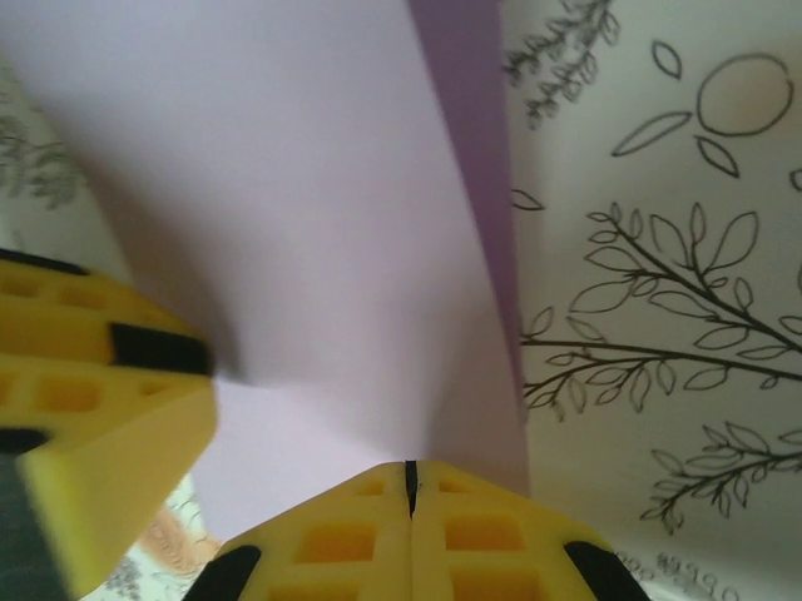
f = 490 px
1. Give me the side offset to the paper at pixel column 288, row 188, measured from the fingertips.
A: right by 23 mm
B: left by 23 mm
B
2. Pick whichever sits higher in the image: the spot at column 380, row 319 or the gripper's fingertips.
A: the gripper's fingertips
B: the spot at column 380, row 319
B
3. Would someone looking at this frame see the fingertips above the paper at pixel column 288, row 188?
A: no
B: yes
A
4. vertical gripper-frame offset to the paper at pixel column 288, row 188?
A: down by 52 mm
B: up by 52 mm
B
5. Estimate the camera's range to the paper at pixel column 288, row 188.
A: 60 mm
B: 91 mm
B
